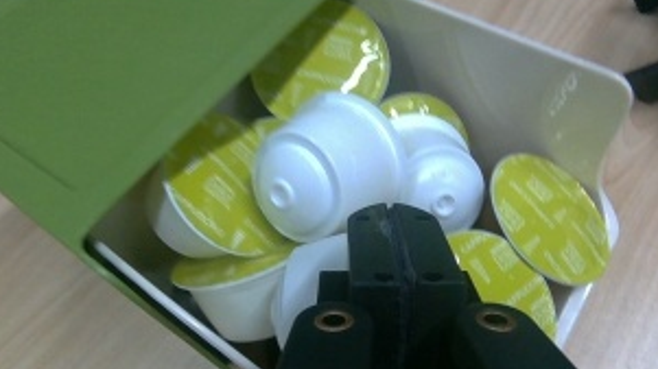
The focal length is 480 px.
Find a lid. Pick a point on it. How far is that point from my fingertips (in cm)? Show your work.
Where the fingertips would meet: at (383, 261), depth ~ 11.4 cm
Lid: at (549, 219), depth ~ 17.1 cm
Ahead = object depth - fingertip depth = 17.1 - 11.4 = 5.7 cm
Right of the fingertips ~ 6.5 cm
Down from the fingertips ~ -1.1 cm
Total distance = sqrt(ahead**2 + right**2 + down**2) = sqrt(5.7**2 + 6.5**2 + (-1.1)**2) = 8.7 cm
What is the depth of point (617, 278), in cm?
23.2
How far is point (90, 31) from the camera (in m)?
0.16
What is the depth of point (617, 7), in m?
0.32
